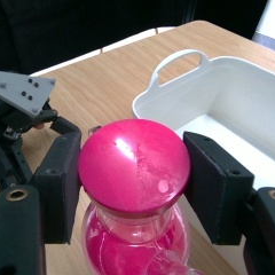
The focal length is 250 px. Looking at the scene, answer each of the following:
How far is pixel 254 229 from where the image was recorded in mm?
70

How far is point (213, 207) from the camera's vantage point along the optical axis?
0.078 metres

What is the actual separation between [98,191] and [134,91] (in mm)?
377

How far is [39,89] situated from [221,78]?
241 millimetres

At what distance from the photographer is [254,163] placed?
1.106ft

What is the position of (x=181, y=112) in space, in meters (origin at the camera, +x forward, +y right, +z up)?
(0.352, 0.059, 0.034)

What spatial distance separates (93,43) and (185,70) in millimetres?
993

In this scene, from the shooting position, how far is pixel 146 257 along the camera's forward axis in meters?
0.098

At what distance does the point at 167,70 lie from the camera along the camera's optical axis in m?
0.487

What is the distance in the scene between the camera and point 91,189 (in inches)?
2.96

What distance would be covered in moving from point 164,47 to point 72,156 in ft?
1.692

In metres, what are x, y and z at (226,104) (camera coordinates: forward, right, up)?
(0.374, 0.126, 0.047)

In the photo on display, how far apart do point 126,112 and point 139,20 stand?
48.63 inches

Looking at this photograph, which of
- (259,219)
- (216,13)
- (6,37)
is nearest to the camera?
(259,219)

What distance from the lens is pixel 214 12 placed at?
5.031ft

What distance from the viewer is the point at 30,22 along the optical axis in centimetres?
105.8

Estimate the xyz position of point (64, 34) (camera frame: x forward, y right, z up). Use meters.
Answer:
(1.203, -0.362, 0.511)

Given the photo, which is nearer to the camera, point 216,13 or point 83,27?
point 83,27

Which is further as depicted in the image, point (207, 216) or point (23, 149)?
point (23, 149)

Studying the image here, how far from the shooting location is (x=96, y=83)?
1.489 feet

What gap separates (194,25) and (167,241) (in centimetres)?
61.9

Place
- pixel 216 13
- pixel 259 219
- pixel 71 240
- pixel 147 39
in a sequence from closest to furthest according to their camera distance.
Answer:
pixel 259 219, pixel 71 240, pixel 147 39, pixel 216 13

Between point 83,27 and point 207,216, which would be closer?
point 207,216
